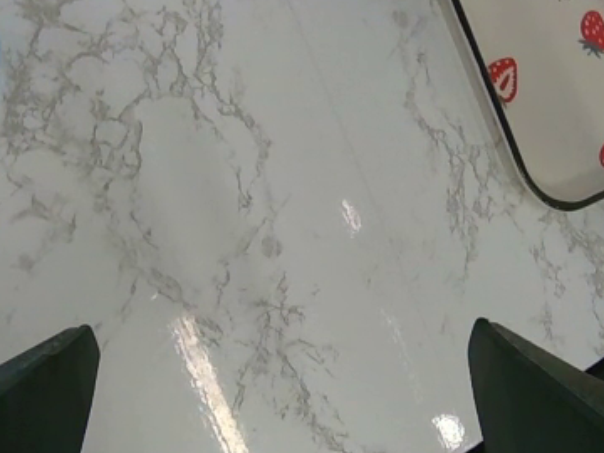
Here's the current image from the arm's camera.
How much more distant from the viewpoint is the spot at (534, 198) than the spot at (245, 66) (cm)?
Answer:
Approx. 8.3 cm
How much more distant from the viewpoint is the spot at (279, 395) than the spot at (72, 380) (cm)?
Answer:
Approx. 23.9 cm
Please tell me the depth of the spot at (66, 79) as seen from the camera. (in cm)
Answer:
Approx. 35.2 cm
From the viewpoint of this shot, is the spot at (208, 447) under 20 cm away? Answer yes or no.
Answer:
No
What's the distance to the spot at (368, 369) from the camera position (cm)?
Answer:
Approx. 39.6 cm
Find the real distance, not the image one, between the spot at (72, 380) and the spot at (66, 79). (in cm)
Answer:
Approx. 26.1 cm
